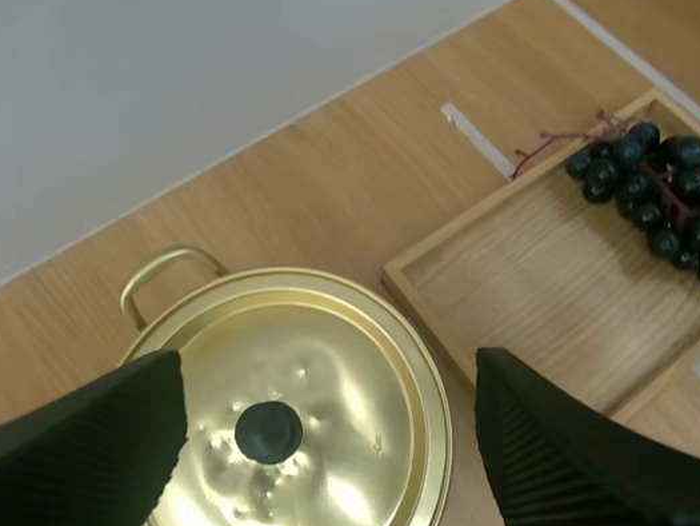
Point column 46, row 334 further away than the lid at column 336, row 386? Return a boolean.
true

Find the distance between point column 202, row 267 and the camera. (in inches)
14.5 inches

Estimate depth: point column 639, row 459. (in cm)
6.5 centimeters

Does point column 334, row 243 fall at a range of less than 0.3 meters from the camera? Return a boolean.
false

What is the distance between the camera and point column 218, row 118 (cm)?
36.1 centimeters

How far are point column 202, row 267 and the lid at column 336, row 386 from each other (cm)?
15.5 centimeters

